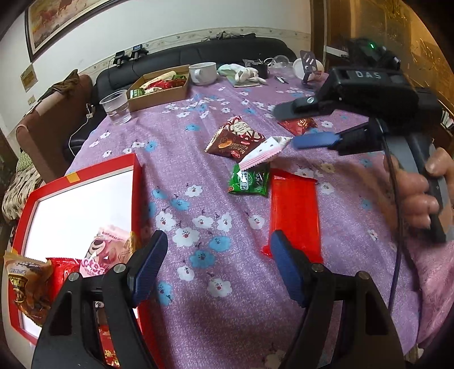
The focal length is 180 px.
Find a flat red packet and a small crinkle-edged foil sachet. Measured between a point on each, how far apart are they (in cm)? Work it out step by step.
Flat red packet: at (294, 211), depth ≈ 16.8 cm
Small crinkle-edged foil sachet: at (262, 155), depth ≈ 18.0 cm
Difference in the image plane ≈ 6.7 cm
Depth difference = 18.0 − 16.8 = 1.2 cm
Total distance = √(difference in the image plane² + depth difference²) = √(6.7² + 1.2²) = 6.8 cm
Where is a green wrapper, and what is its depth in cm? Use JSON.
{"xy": [249, 182], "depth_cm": 19.3}
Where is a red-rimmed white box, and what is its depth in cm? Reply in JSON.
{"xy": [85, 199], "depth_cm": 20.5}
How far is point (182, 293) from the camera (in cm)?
13.1
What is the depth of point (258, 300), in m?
0.12
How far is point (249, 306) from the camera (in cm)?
11.9
